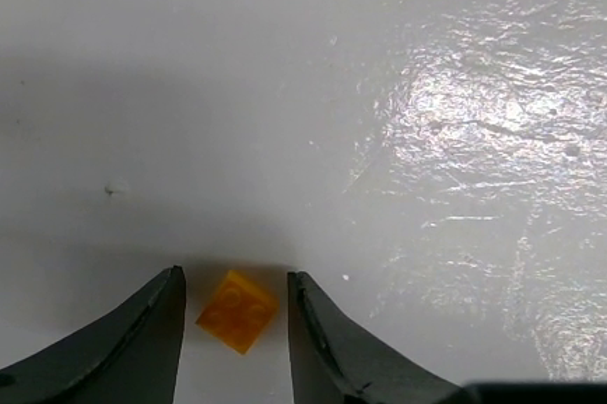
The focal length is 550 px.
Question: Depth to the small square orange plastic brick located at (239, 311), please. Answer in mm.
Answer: 143

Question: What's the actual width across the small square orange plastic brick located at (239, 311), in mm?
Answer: 16

